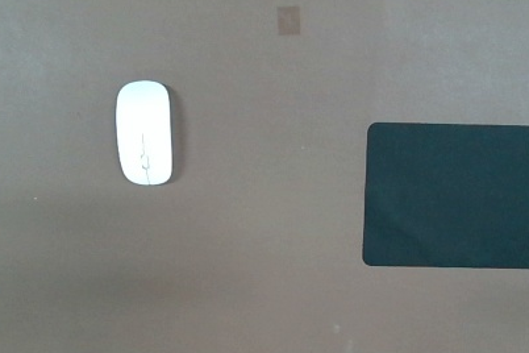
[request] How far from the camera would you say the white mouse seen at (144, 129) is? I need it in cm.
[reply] Approximately 55.7 cm.
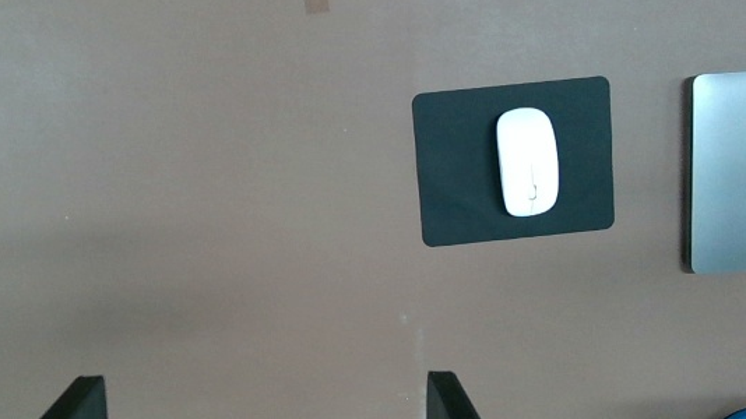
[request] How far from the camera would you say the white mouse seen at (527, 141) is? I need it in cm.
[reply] Approximately 54.8 cm.
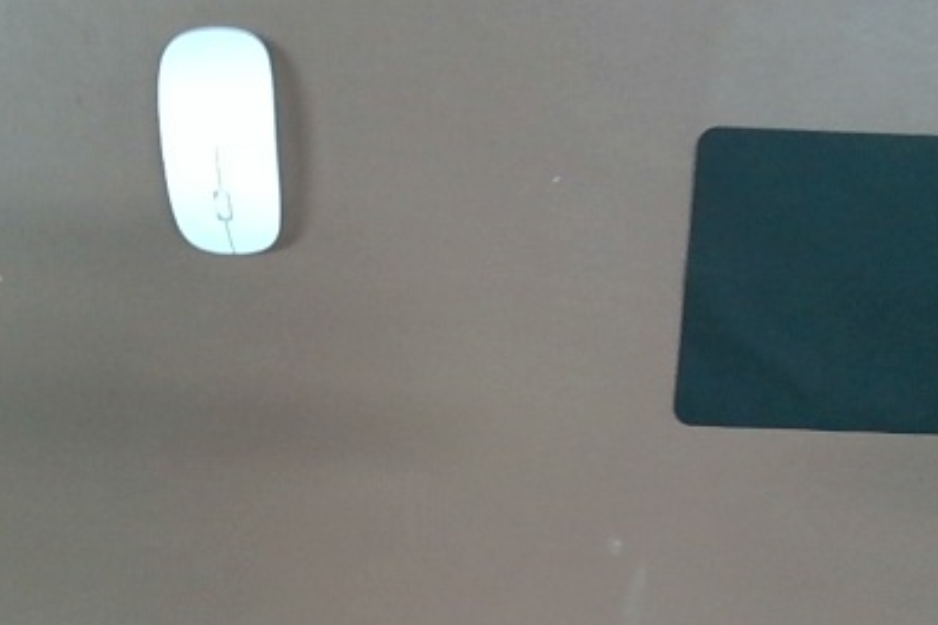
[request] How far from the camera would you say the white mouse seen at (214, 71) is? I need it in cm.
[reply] Approximately 47.2 cm.
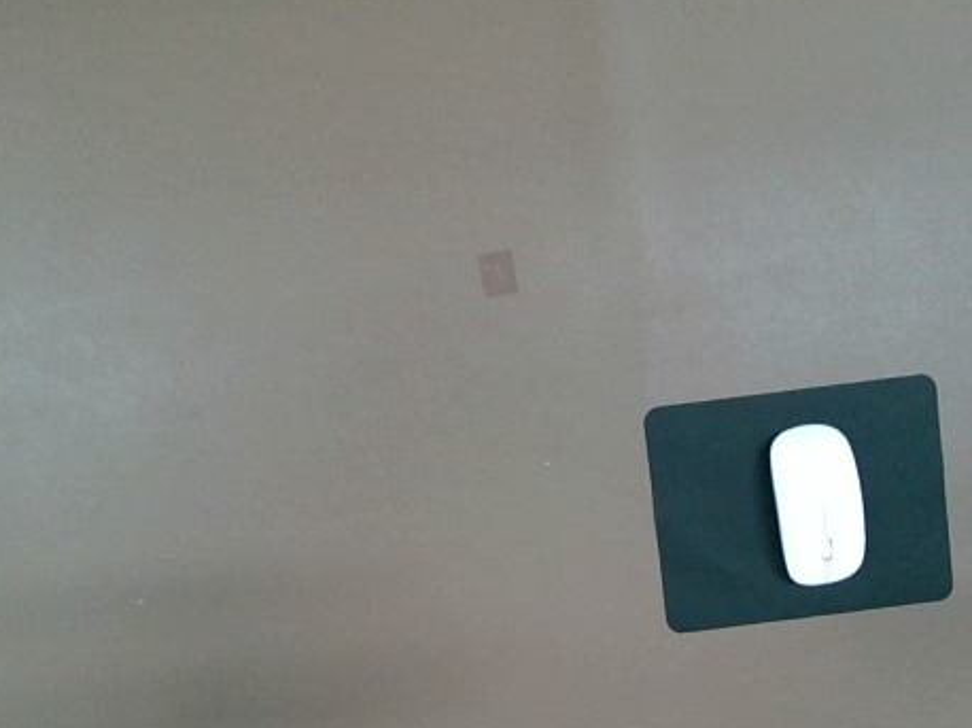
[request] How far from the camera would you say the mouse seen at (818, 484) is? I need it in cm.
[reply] Approximately 56.3 cm.
